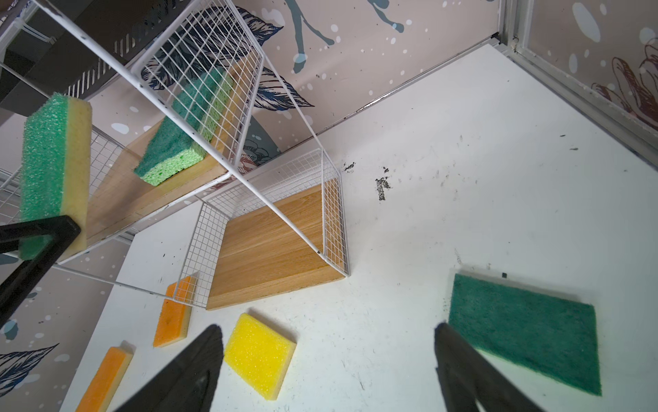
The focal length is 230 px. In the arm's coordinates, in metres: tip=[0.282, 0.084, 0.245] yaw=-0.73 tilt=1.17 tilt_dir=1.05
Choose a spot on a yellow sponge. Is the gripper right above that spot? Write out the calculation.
Yellow sponge: pixel (259, 351)
Spot straight below the gripper: (417, 369)
Error right in the image ≈ -0.219 m
Error up in the image ≈ 0.026 m
Image right, in the arm's axes = (cos(yaw), sin(yaw)) = (cos(-0.73), sin(-0.73)) = (0.745, -0.667)
Image up, in the arm's axes = (-sin(yaw), cos(yaw)) = (0.667, 0.745)
Move = error right * image right + error up * image up = -0.219 * (0.745, -0.667) + 0.026 * (0.667, 0.745) = (-0.146, 0.165) m
Target = tip + move = (0.282, 0.084) + (-0.146, 0.165) = (0.136, 0.249) m
Length of the move = sqrt((-0.146)^2 + 0.165^2) = 0.220 m
Lined up (within 0.02 m)? 0.220 >= 0.02, so no
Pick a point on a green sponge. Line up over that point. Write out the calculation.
Green sponge: pixel (538, 329)
Spot straight below the gripper: (417, 369)
Error right in the image ≈ 0.122 m
Error up in the image ≈ 0.024 m
Image right, in the arm's axes = (cos(yaw), sin(yaw)) = (cos(-0.73), sin(-0.73)) = (0.745, -0.667)
Image up, in the arm's axes = (-sin(yaw), cos(yaw)) = (0.667, 0.745)
Move = error right * image right + error up * image up = 0.122 * (0.745, -0.667) + 0.024 * (0.667, 0.745) = (0.107, -0.063) m
Target = tip + move = (0.282, 0.084) + (0.107, -0.063) = (0.389, 0.021) m
Length of the move = sqrt(0.107^2 + (-0.063)^2) = 0.124 m
Lined up to begin with (within 0.02 m)? 0.124 >= 0.02, so no
